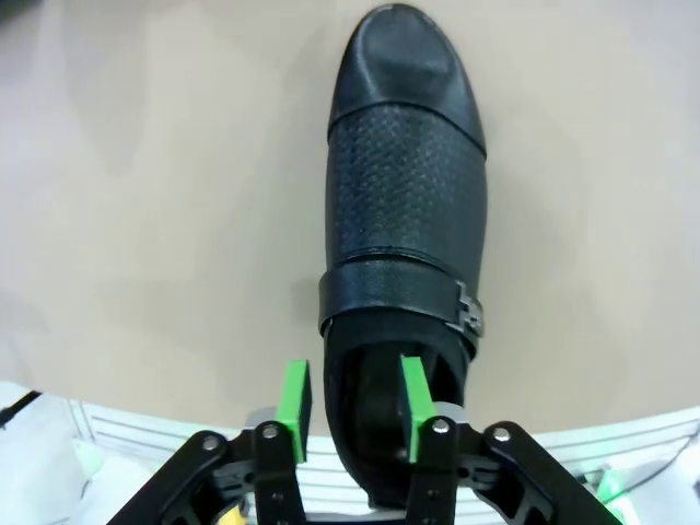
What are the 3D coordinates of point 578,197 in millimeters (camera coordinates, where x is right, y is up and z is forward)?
(146, 46, 221)

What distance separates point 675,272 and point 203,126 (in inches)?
13.77

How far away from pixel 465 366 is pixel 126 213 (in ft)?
0.793

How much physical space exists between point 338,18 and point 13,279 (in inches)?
14.18

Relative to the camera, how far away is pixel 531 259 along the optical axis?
235mm

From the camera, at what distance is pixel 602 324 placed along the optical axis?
9.55 inches

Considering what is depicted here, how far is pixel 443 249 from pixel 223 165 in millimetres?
148

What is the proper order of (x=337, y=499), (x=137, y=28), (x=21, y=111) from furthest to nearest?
(x=337, y=499), (x=21, y=111), (x=137, y=28)

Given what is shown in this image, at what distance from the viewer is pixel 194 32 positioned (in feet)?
0.696

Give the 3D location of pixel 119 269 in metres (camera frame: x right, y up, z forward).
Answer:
(-0.172, 0.000, 0.265)

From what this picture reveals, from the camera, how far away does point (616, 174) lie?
21.3cm

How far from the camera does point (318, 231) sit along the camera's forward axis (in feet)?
0.798

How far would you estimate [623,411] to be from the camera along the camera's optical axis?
260 millimetres

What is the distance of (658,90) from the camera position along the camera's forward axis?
0.628 ft

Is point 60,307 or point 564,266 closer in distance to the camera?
point 564,266

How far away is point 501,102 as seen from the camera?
0.689 ft

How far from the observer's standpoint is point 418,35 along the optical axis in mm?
185

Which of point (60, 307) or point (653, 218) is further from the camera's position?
point (60, 307)

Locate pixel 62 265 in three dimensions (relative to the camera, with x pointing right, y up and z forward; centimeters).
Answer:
(-23.7, 0.4, 27.0)

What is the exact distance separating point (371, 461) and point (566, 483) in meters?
0.084

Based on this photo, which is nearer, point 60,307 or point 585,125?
point 585,125

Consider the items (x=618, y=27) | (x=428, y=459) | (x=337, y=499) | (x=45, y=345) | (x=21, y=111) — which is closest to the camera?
(x=428, y=459)

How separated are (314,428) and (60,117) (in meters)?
0.315
